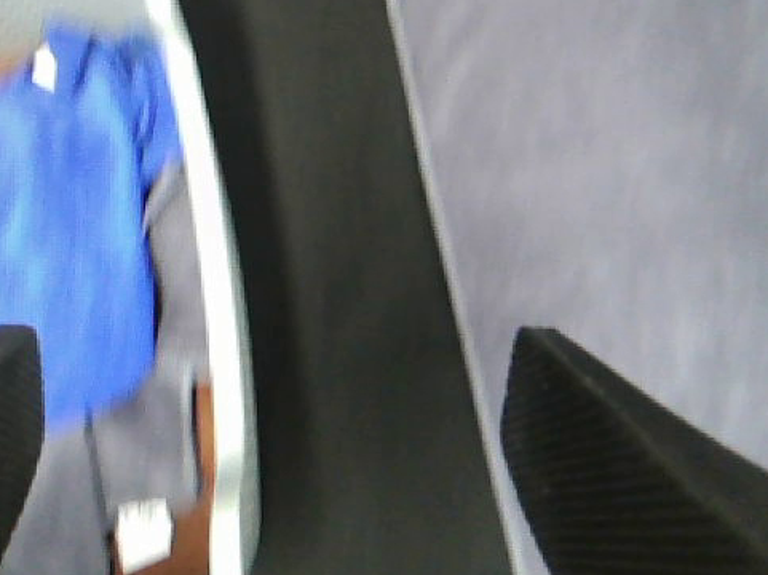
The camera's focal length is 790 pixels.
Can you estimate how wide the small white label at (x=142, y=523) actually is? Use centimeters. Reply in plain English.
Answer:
roughly 2.7 cm
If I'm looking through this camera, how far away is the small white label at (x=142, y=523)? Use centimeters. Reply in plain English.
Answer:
39.1 cm.
